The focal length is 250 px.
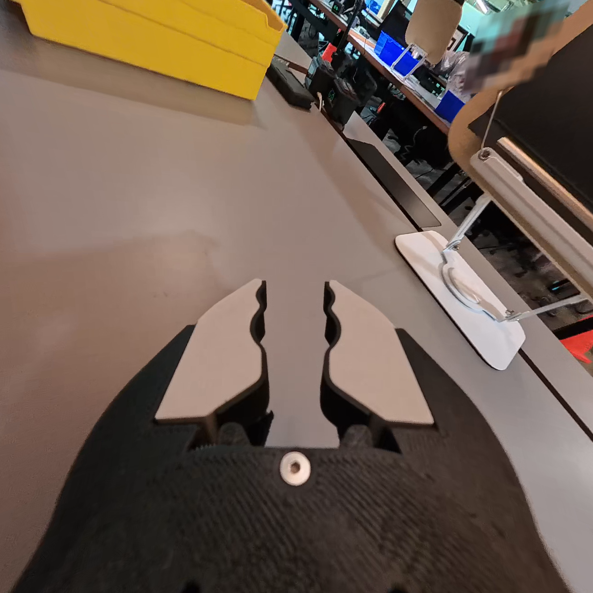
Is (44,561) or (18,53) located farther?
(18,53)

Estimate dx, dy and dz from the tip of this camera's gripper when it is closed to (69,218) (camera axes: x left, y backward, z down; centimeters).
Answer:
(16.2, -3.2, -4.9)

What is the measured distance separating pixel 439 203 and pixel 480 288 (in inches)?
95.72

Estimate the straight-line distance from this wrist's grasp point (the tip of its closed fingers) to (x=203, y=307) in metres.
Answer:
0.08

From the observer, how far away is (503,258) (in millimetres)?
2856

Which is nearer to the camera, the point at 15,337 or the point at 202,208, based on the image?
the point at 15,337

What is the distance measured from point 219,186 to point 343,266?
0.16m

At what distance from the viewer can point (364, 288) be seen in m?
0.29

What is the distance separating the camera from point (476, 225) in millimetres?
2052

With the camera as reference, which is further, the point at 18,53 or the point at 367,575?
the point at 18,53

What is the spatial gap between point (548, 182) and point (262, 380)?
1.053ft

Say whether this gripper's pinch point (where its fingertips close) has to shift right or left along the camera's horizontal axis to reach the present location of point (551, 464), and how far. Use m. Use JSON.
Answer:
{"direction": "right", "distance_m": 0.272}

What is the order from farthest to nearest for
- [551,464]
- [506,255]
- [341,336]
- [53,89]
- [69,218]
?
[506,255], [551,464], [53,89], [69,218], [341,336]

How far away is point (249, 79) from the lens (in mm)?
378

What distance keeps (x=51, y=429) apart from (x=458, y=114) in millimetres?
450

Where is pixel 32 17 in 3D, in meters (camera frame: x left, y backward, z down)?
(0.263, -0.248, -0.278)

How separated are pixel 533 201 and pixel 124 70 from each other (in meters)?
0.47

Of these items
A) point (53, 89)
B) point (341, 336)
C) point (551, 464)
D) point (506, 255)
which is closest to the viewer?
point (341, 336)

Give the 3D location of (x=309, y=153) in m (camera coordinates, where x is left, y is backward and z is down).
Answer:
(-0.020, -0.406, -0.233)

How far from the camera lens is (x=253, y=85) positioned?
0.39 meters

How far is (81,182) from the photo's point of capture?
197mm

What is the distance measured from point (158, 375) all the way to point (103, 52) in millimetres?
420

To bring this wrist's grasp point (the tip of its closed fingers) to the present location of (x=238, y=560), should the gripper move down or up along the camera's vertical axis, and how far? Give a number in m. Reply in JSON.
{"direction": "down", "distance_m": 0.049}

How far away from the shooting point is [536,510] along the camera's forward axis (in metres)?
0.22

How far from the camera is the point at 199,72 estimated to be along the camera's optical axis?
0.34 m

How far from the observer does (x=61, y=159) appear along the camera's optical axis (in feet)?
0.66

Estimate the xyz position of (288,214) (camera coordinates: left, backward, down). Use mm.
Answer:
(9, -296, -97)
